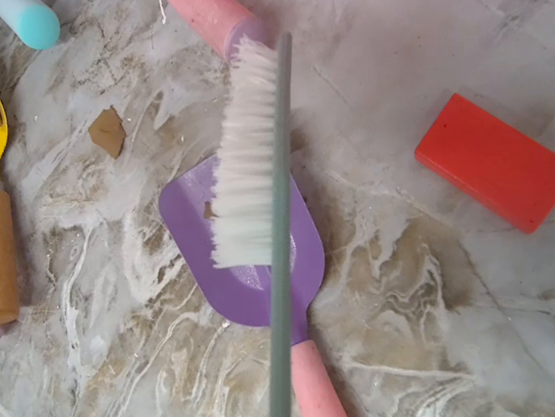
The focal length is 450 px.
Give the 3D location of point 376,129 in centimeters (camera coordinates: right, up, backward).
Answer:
(4.9, 3.6, -22.8)

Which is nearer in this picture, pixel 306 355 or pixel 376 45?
pixel 306 355

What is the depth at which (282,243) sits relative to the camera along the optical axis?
103mm

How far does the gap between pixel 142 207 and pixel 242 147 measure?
0.539 ft

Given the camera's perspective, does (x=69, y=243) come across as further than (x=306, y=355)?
Yes

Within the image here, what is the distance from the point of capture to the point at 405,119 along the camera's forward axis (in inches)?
8.79

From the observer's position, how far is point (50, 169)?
0.298 metres

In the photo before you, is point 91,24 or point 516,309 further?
point 91,24

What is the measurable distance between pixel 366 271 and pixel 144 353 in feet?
0.447

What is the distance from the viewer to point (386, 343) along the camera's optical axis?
0.695 ft

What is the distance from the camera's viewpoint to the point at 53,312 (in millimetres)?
283

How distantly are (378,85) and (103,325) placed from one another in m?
0.203

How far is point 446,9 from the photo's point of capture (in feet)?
0.735

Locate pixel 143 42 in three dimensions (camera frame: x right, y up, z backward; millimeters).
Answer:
(-82, 93, -284)

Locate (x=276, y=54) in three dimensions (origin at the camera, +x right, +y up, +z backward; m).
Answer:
(0.000, 0.043, -0.142)

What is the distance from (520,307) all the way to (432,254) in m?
0.043

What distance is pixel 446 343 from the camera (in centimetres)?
20.3

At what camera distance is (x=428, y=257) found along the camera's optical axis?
0.211 metres

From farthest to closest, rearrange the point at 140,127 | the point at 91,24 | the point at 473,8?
the point at 91,24, the point at 140,127, the point at 473,8

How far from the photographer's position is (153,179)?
0.269 metres

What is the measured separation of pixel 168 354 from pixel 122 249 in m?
0.065

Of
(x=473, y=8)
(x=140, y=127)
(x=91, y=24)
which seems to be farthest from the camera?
(x=91, y=24)

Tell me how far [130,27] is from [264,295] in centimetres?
17.9
